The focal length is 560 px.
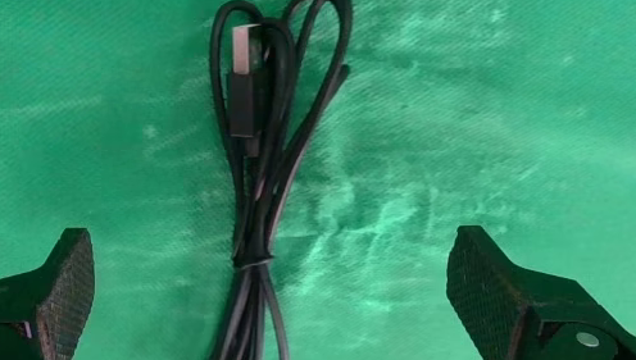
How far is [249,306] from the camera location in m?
0.182

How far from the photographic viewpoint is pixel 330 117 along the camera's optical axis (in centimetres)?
17.9

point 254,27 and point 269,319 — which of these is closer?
point 254,27

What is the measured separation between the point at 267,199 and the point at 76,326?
0.070 meters

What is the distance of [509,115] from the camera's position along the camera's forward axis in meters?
0.196

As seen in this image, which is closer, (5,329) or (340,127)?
(5,329)

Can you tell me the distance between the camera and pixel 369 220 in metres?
0.192

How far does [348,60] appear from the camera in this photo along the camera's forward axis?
0.177 meters

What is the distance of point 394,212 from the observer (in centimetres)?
19.3

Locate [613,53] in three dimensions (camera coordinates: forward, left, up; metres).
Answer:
(0.201, -0.095, 0.041)

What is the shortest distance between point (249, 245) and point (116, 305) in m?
0.049

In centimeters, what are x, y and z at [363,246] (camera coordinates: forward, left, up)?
(19.3, -1.5, -2.3)

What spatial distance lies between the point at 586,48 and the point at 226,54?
11.8 centimetres

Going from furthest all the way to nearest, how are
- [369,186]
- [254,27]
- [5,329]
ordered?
1. [369,186]
2. [254,27]
3. [5,329]

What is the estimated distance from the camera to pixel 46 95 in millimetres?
154

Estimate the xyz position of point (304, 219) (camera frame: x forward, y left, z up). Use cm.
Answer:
(18.5, 0.5, -1.3)

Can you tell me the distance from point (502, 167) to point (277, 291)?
0.285 ft

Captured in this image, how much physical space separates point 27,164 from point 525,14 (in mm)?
160

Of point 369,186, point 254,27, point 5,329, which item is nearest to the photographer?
point 5,329

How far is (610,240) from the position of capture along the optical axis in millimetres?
219

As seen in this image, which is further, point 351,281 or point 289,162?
point 351,281

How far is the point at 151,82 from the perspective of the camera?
16.2 cm
